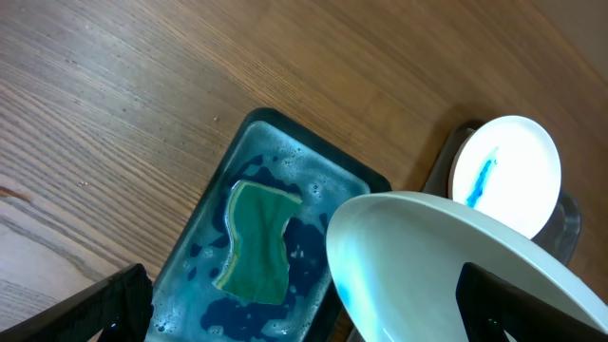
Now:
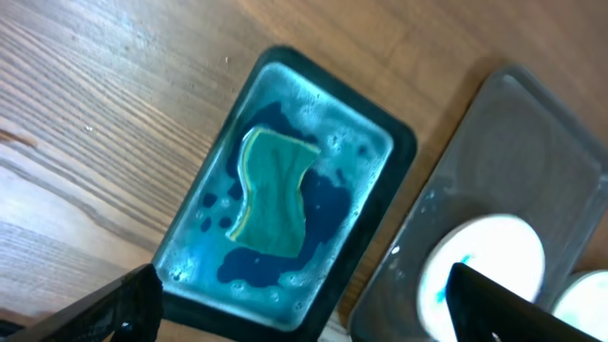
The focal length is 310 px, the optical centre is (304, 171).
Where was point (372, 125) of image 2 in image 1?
[349, 175]
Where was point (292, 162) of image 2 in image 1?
[274, 212]
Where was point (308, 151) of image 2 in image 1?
[290, 201]
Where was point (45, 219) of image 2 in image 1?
[32, 273]
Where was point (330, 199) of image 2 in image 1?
[313, 244]
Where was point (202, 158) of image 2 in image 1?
[191, 209]
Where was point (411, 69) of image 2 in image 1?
[384, 124]
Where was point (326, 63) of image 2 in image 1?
[306, 120]
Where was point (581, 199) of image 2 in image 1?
[551, 238]
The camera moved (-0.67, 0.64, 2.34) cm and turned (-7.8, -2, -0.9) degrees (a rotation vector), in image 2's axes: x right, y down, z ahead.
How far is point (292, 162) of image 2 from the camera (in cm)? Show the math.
In image 1: (274, 212)
Lens distortion: small
Corrected for the turn = (274, 212) rotated by (7.8, 2, 0.9) degrees = (285, 169)
Disparity in x = 285 − 292 = -7 px, too small to triangulate
Depth by eye ≈ 29.4 cm
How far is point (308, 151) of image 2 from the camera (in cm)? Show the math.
In image 1: (290, 201)
Lens distortion: small
Corrected for the turn = (290, 201) rotated by (7.8, 2, 0.9) degrees = (301, 159)
Disparity in y = 159 − 151 = 8 px, too small to triangulate
Depth by eye ≈ 29.6 cm
